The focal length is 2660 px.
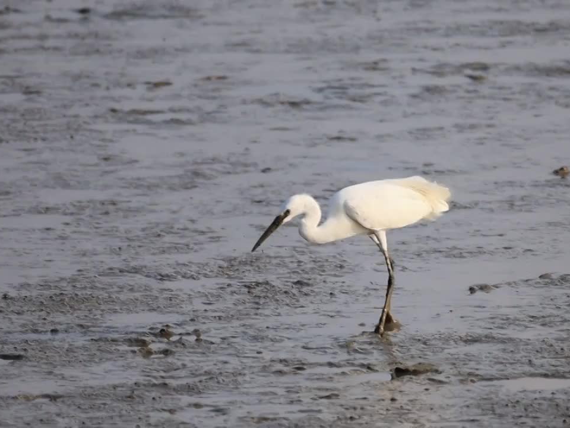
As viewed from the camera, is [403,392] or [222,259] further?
[222,259]

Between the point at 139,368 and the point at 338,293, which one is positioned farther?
the point at 338,293

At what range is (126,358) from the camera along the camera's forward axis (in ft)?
49.5

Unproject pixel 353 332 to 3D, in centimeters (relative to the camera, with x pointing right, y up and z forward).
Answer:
(42, -72, 1617)

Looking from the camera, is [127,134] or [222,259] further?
[127,134]

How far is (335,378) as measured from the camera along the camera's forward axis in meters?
14.5

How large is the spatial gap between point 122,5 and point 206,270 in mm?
23453

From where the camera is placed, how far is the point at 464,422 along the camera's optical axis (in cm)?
1300

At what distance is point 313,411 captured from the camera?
13.4 meters

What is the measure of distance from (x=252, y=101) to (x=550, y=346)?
14.2m

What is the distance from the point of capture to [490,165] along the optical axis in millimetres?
23748

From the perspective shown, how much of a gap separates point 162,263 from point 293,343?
3411mm

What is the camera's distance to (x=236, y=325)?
16.2m

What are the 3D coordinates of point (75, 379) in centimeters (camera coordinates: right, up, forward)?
(-114, -89, 1439)

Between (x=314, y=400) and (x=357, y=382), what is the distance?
0.71 metres

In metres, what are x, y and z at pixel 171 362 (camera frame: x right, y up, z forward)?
(-0.63, -0.83, 14.90)

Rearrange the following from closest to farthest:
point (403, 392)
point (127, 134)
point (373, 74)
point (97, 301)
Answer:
point (403, 392) → point (97, 301) → point (127, 134) → point (373, 74)

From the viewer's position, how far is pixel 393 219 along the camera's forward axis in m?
17.3

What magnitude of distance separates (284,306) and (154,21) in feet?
73.9

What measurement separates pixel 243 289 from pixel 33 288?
140 centimetres

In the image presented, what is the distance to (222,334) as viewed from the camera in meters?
15.9

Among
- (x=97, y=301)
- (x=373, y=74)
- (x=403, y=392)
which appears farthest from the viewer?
(x=373, y=74)

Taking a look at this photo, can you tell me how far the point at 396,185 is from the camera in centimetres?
1775
